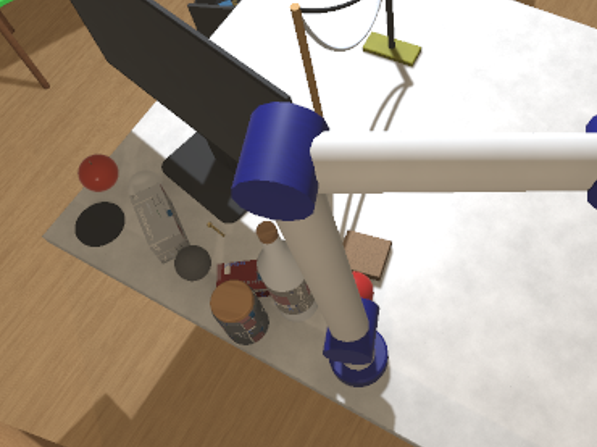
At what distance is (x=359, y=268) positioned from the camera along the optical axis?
1.280m

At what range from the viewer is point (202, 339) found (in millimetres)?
2301

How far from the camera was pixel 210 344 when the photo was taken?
2.289m

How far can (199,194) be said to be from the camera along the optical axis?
1421 mm

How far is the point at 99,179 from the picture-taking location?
141.8 cm

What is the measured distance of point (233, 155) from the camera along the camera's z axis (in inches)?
50.74

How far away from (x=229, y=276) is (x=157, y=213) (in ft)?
0.607

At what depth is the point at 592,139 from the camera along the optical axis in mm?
660

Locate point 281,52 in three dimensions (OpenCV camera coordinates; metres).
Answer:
(-0.039, -0.389, 1.572)

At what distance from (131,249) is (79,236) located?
0.364ft

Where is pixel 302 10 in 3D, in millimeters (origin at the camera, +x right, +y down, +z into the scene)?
(6, -327, 1054)

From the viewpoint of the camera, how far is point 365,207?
4.461ft

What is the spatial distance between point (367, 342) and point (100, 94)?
6.920ft

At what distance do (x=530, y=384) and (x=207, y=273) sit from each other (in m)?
0.612

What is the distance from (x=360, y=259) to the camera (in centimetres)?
128.9

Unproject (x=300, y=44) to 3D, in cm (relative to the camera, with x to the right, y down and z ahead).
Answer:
(0.3, -28.6, 110.0)

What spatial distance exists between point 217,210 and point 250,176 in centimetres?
79.2
